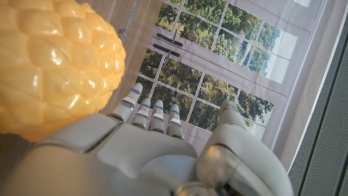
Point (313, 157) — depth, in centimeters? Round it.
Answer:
I'd estimate 104 centimeters.
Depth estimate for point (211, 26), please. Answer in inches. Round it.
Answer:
Point (211, 26) sits about 22 inches away.
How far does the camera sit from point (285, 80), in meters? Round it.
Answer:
Estimated at 0.61 meters.
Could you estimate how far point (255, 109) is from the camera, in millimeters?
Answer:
The camera is 605 millimeters from point (255, 109).
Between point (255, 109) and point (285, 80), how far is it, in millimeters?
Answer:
They're about 204 millimeters apart.
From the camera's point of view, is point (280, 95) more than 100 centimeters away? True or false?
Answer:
False
